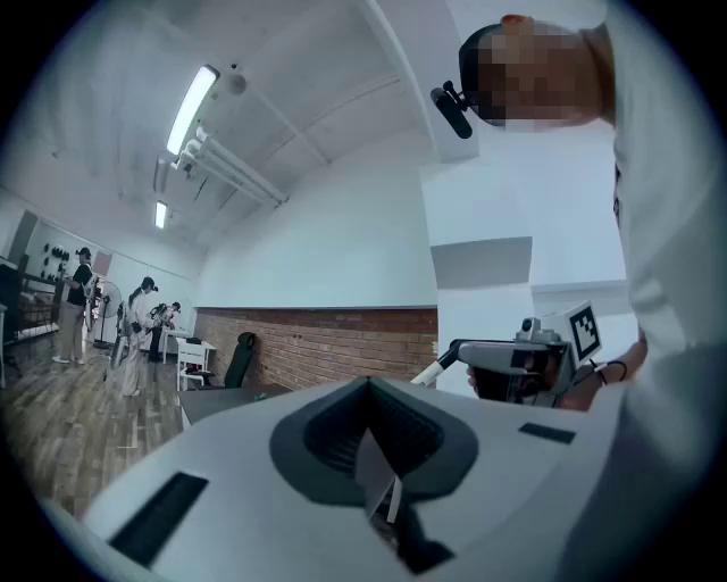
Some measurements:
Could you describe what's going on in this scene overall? A wide fisheye view shows a large room with white walls, a stretch of brick and a wood-look floor. A person in a light top is close to the camera on the right, with a device bearing a black-and-white square pattern near their arm. Several other people are standing farther back on the left.
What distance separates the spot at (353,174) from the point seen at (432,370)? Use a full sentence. The estimated distance from the point seen at (432,370) to the spot at (353,174) is 66.6 in.
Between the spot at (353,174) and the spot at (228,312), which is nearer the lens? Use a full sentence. The spot at (228,312) and the spot at (353,174) differ in depth, and the closer of them is the spot at (353,174).
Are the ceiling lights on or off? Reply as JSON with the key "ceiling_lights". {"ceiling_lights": "on"}
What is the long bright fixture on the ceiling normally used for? Lighting the room
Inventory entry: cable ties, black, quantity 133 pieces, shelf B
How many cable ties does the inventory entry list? The entry lists 133 pieces.
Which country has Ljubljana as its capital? Ljubljana is the capital of Slovenia.
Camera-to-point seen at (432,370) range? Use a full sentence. The point seen at (432,370) lies at roughly 7.5 in from the camera.
